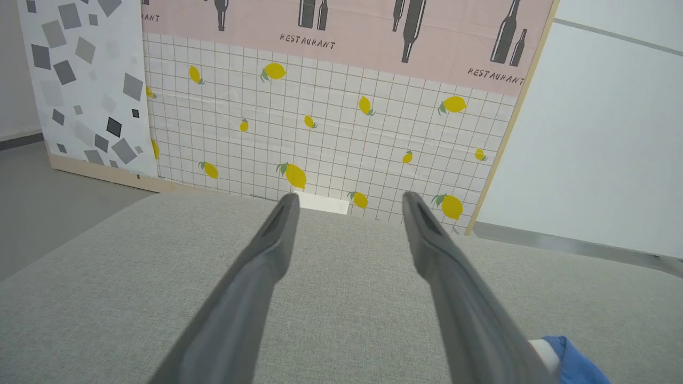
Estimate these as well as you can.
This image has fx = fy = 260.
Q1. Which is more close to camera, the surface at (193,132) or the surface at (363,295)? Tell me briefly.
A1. It looks like the surface at (363,295) is nearer.

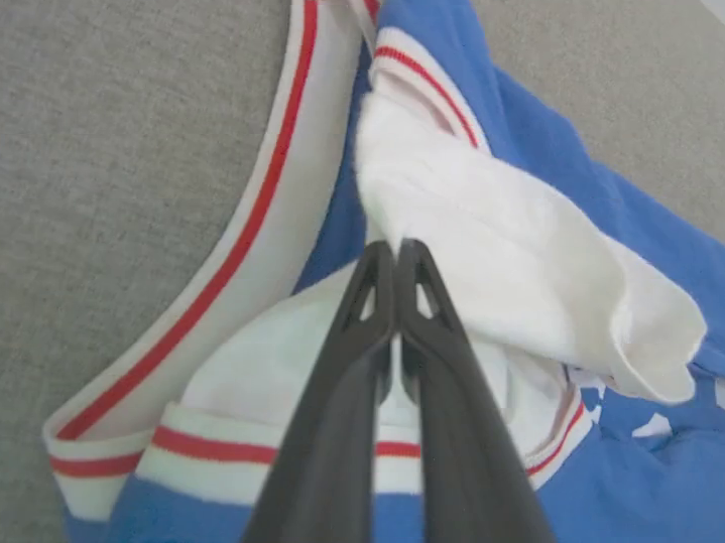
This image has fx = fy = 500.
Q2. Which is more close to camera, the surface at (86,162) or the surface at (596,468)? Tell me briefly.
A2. It looks like the surface at (86,162) is nearer.

